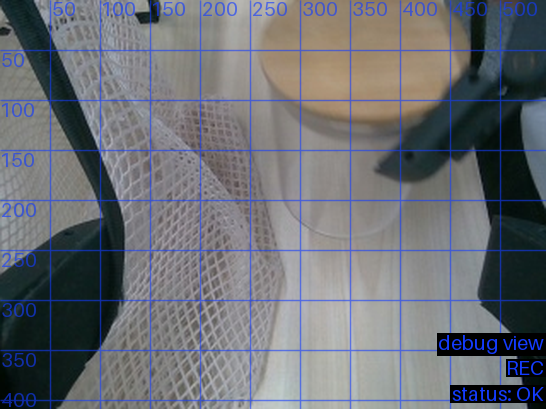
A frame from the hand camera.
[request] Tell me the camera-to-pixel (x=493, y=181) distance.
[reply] 28.3 cm.
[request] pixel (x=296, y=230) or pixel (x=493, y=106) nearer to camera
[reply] Pixel (x=493, y=106).
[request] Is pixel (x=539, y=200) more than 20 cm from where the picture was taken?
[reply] Yes.
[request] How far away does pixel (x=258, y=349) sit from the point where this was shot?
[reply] 20.4 cm.
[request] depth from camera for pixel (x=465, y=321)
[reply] 20.2 cm.
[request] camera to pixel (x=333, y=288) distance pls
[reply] 21.6 cm.
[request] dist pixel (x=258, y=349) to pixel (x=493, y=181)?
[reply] 21.6 cm.
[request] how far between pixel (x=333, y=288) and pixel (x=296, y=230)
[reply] 4.2 cm.
